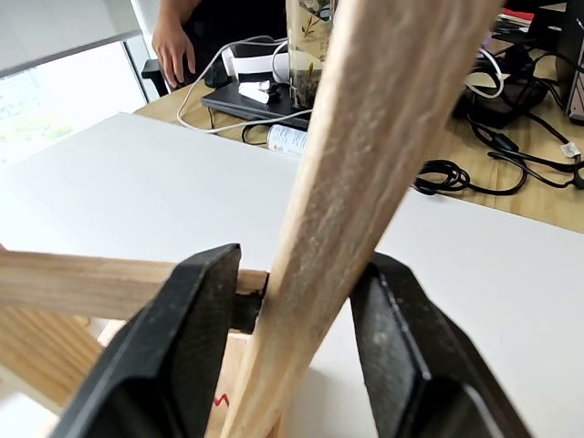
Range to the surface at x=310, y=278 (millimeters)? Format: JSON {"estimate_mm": 75}
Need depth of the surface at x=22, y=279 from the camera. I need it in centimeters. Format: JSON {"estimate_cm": 9.6}
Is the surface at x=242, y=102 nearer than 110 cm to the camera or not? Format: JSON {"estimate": true}
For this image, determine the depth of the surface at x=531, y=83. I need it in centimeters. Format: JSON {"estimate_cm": 47.4}
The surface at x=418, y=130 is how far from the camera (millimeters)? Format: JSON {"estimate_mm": 59}
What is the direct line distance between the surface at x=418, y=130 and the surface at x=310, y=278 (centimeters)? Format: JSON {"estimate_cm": 4.3}
